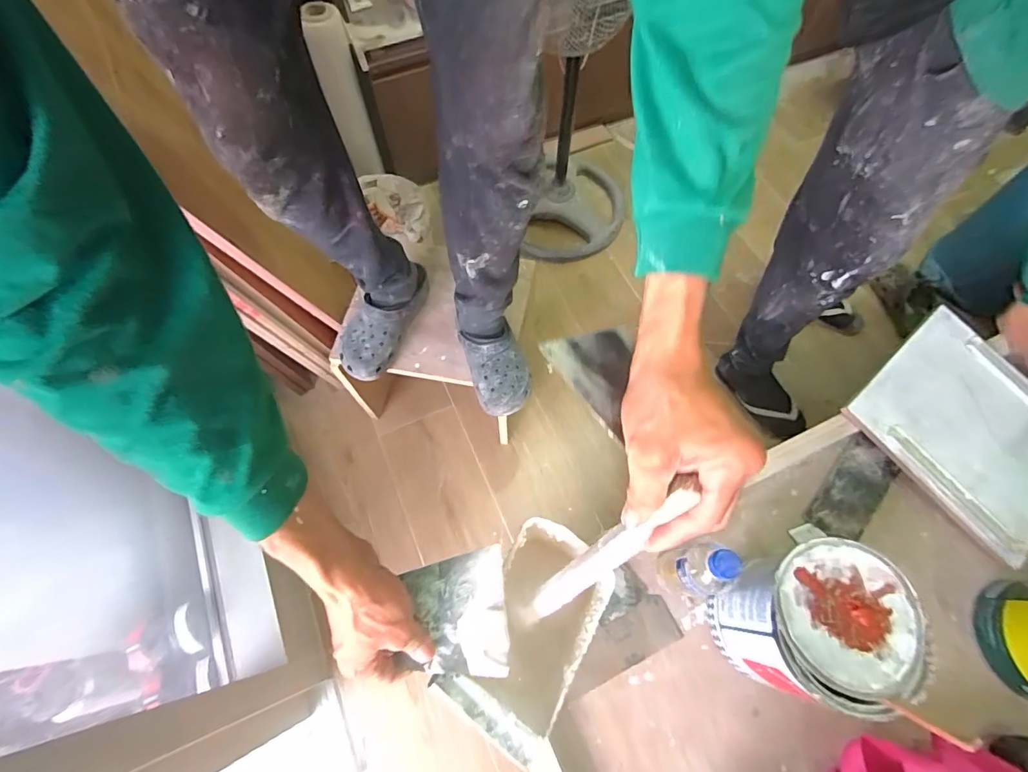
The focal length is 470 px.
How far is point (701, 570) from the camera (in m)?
0.583
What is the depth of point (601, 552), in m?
0.355
